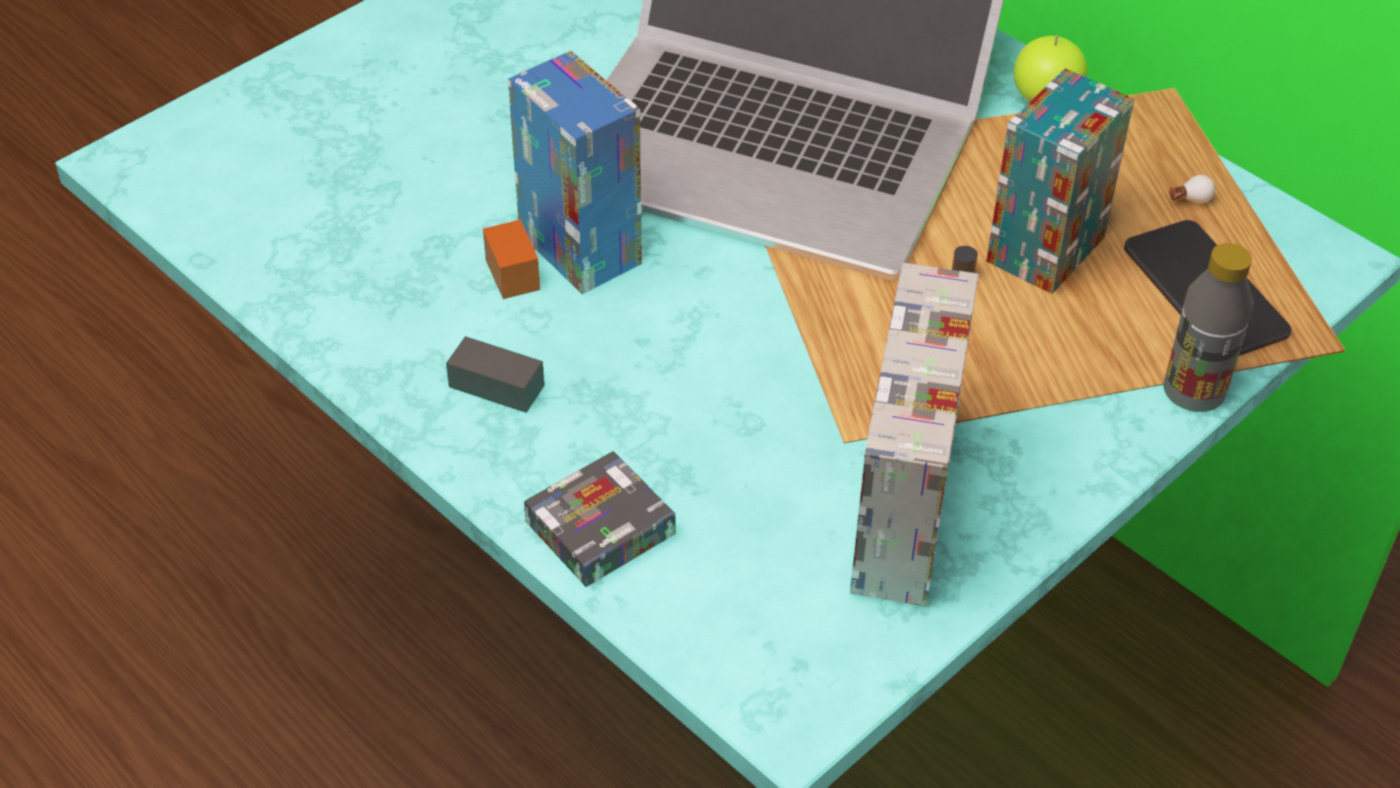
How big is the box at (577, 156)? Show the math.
Physical size: about 20.0 cm
Edges: (570, 50), (587, 291)
Size in pixels = sqrt((587 - 570)^2 + (291 - 50)^2) = 242 px
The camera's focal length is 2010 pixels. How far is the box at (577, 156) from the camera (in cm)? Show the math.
Distance = focal length * physical size / size in pixels = 2010 * 20.0 / 242 = 166.1 cm
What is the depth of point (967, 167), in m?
1.806
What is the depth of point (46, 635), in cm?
251.1
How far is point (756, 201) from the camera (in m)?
1.753
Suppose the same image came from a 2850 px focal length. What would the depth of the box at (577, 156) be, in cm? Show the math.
Distance = focal length * physical size / size in pixels = 2850 * 20.0 / 242 = 235.5 cm
